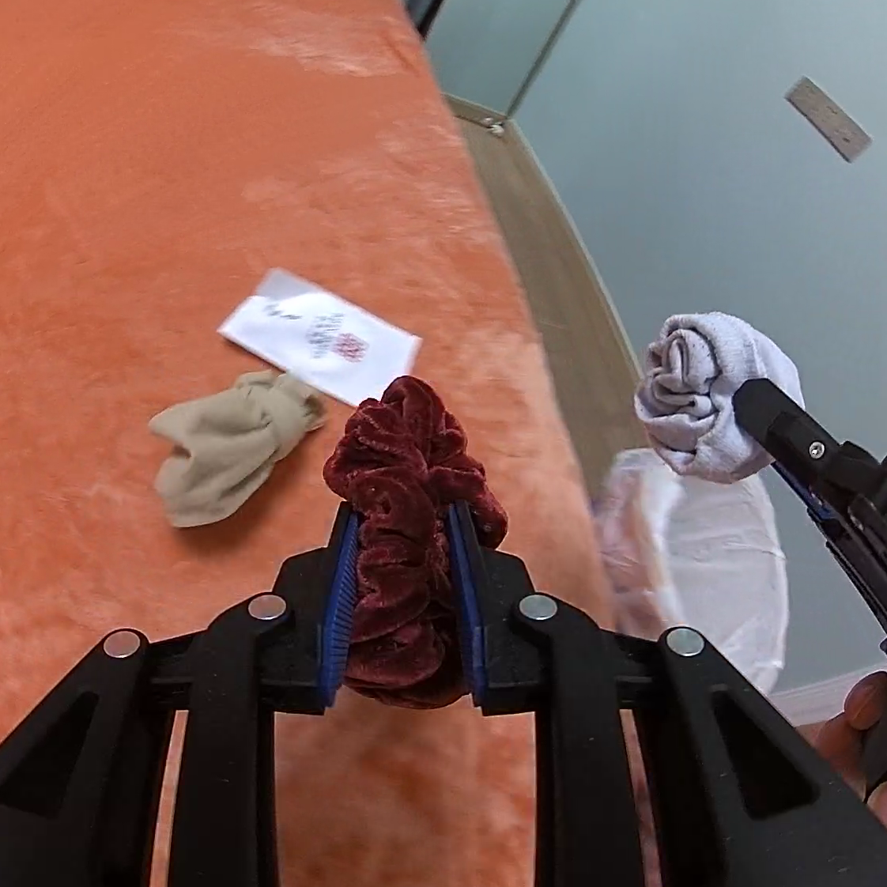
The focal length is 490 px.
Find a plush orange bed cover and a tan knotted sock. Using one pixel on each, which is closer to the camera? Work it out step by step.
Plush orange bed cover: at (33, 171), depth ≈ 27.6 cm
Tan knotted sock: at (231, 435), depth ≈ 22.3 cm
Compare the depths: 22.3 < 27.6
Closer to the camera: tan knotted sock
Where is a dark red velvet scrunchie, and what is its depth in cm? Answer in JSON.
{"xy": [401, 461], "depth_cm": 12.6}
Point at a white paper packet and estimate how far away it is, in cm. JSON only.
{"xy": [296, 326], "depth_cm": 29.1}
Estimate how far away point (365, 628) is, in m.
0.096
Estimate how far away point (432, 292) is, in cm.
37.2
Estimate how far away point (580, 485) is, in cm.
34.6
